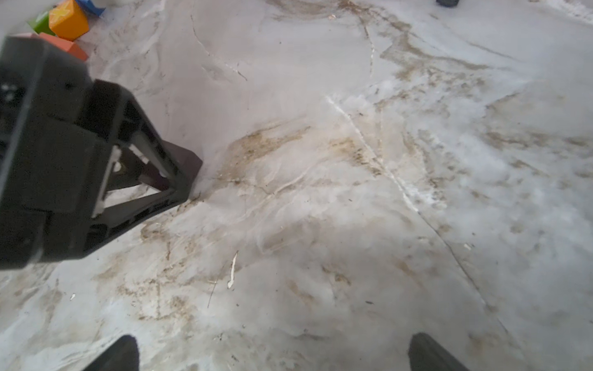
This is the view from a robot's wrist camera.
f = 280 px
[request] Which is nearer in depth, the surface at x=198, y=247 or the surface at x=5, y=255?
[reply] The surface at x=5, y=255
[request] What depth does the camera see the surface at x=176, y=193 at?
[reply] 6.2 inches
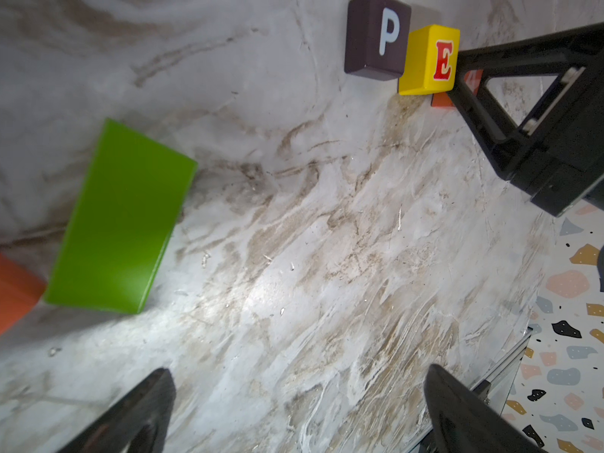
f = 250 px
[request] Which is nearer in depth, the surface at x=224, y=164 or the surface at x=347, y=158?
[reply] The surface at x=224, y=164
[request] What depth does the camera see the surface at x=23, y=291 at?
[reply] 3.1 inches
